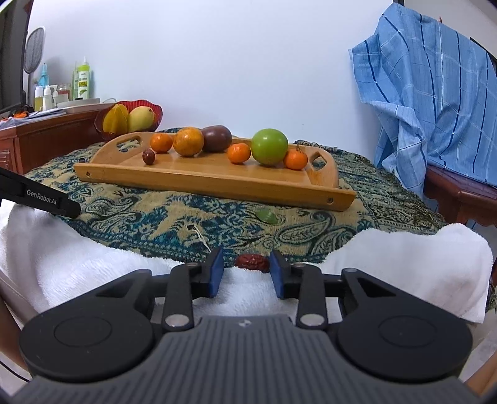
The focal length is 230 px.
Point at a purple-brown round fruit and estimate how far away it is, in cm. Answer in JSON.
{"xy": [218, 138], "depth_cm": 40.1}
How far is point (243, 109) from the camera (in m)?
0.773
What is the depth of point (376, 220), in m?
0.242
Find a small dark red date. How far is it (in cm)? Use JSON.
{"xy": [249, 261], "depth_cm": 16.7}
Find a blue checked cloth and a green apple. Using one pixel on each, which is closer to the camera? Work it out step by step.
Blue checked cloth: at (428, 82), depth ≈ 54.2 cm
Green apple: at (270, 143), depth ≈ 34.0 cm
Compare the depths: 34.0 < 54.2
Closer: green apple
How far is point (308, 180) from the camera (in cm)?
32.1
